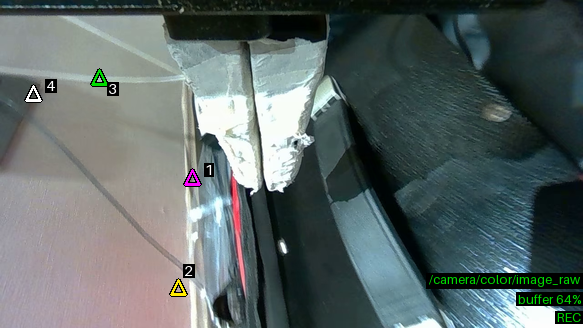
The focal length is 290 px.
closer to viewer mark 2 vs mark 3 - Mark 2.
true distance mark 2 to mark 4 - 35 cm.
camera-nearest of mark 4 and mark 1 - Mark 4.
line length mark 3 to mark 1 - 25 cm.
